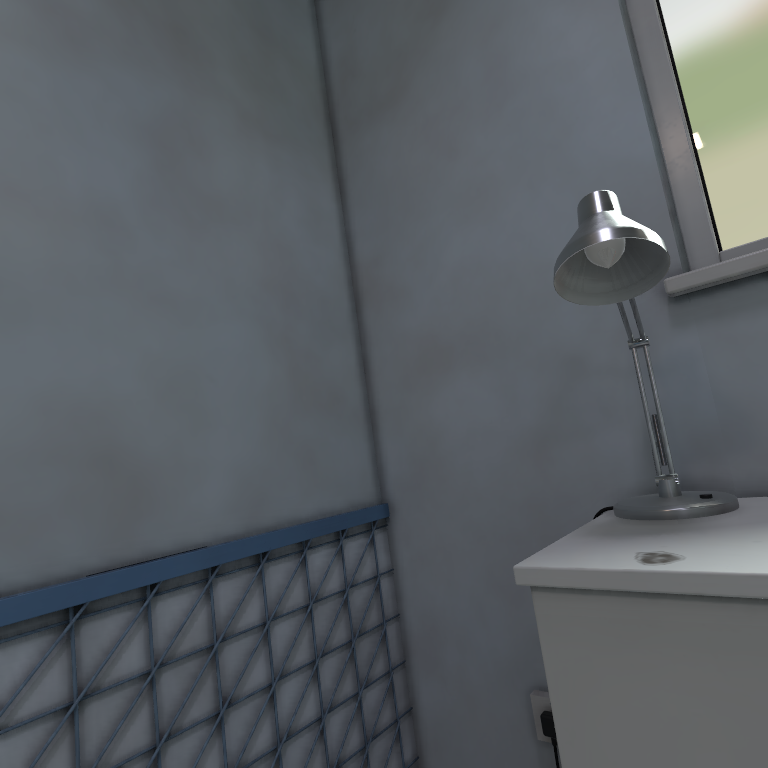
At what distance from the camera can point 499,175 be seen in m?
1.10

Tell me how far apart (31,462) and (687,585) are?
0.84 metres

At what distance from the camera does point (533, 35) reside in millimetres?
1062

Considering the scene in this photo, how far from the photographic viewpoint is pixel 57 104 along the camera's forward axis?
0.86 meters

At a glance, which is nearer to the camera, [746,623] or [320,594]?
[746,623]

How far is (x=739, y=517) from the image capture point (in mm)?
656

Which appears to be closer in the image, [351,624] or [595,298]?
[595,298]

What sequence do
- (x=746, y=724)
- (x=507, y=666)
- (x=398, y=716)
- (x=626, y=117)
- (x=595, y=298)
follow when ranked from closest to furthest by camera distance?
1. (x=746, y=724)
2. (x=595, y=298)
3. (x=626, y=117)
4. (x=507, y=666)
5. (x=398, y=716)

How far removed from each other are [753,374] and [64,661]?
1134 millimetres

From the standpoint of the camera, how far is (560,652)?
0.54 m

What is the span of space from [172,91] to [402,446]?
0.94 metres

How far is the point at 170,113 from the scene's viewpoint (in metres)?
1.04

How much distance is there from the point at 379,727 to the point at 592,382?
900mm

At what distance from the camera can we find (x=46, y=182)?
0.82 m

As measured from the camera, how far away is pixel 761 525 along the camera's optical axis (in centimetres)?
59.5

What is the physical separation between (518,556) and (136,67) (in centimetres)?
126.8

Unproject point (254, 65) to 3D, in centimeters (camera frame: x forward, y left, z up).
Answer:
(126.0, 32.7, 80.5)

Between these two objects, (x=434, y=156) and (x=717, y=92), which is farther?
(x=434, y=156)

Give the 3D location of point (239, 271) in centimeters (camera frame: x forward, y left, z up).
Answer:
(109.3, 31.7, 24.7)

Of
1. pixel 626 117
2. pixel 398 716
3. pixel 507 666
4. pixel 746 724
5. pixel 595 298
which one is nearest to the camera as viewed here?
pixel 746 724

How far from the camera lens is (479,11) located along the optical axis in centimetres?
114.7

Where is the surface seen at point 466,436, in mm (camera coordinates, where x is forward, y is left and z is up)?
(1140, -189, -120)

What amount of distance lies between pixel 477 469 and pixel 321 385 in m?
0.42
